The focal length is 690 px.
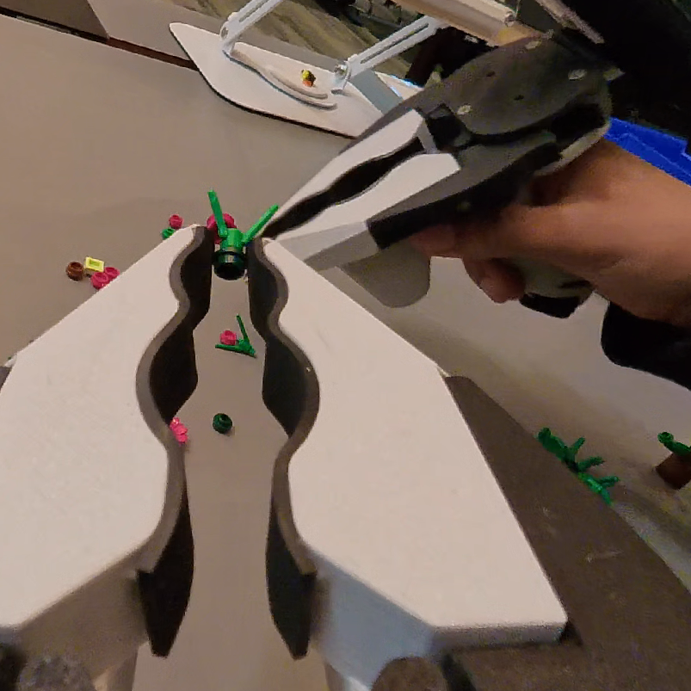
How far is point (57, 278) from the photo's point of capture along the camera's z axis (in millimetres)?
280

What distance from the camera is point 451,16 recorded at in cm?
56.3

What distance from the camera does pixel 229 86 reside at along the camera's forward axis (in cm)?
55.9

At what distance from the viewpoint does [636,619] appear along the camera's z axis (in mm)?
72

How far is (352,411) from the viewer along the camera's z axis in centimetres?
9.1

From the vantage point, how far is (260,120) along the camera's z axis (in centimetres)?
54.1

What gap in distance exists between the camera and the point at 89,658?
66 millimetres

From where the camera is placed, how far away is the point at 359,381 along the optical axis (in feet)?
0.313

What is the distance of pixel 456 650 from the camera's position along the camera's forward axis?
0.220 ft
